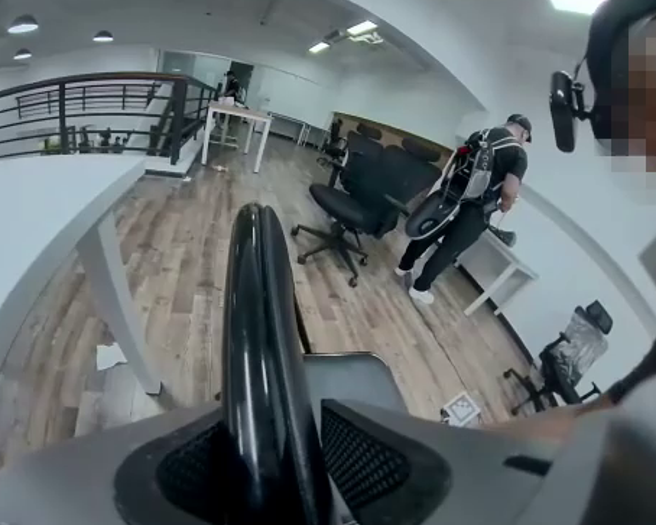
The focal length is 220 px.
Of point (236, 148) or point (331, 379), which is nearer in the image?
point (331, 379)

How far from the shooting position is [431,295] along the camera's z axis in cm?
198.4

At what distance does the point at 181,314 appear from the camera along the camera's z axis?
83.5cm

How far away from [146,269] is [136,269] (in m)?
0.057

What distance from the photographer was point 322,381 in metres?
0.479

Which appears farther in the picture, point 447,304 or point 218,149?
point 218,149

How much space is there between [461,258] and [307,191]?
256.2 cm

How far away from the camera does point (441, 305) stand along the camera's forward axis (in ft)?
6.729

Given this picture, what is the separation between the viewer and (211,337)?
82.2 cm

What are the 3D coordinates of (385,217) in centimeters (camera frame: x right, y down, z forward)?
(37.9, -29.7, 147.3)

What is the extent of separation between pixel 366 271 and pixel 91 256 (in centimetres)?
181.5

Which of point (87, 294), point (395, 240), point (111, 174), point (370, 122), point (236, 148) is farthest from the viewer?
point (370, 122)

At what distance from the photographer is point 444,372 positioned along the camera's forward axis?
1328 mm

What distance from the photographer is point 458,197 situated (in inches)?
62.02

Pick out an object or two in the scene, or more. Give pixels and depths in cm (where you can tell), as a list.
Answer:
- standing person [467,208]: 162.8 cm
- railing [59,101]

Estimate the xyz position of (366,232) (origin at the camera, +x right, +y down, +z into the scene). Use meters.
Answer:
(0.250, -0.198, 1.455)

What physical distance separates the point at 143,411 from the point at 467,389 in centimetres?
185.4

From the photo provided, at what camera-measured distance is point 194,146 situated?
9.064 ft
